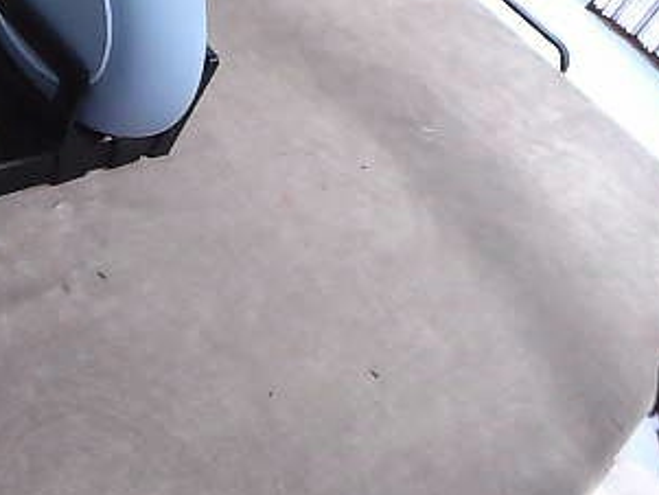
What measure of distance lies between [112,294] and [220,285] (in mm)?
70

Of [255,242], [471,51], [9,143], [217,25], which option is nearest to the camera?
[9,143]

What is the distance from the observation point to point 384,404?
0.571 m

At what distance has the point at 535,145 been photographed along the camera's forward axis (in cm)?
88.1

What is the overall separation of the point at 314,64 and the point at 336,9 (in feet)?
0.341

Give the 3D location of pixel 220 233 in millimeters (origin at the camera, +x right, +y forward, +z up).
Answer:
(-66, 599, 9)

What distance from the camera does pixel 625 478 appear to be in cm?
64.1

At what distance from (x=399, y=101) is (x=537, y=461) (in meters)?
0.327

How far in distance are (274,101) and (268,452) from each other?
303 mm

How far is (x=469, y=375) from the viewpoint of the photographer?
0.628 meters

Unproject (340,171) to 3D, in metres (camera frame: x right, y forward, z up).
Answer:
(0.008, 0.707, 0.054)

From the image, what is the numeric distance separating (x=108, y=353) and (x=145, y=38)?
0.511 ft

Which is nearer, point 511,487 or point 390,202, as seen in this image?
point 511,487

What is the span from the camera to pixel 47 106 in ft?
1.817

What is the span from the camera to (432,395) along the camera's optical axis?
0.598 metres

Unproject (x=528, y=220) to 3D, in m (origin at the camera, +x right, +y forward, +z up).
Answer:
(0.157, 0.792, 0.022)

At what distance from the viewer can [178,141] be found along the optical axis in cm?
63.9

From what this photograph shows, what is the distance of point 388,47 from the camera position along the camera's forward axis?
0.871 metres

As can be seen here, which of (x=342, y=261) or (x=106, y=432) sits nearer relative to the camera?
(x=106, y=432)

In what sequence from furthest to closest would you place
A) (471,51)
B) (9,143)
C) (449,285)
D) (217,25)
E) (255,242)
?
(471,51)
(217,25)
(449,285)
(255,242)
(9,143)

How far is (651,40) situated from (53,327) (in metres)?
3.539

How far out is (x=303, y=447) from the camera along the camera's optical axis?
0.517 m
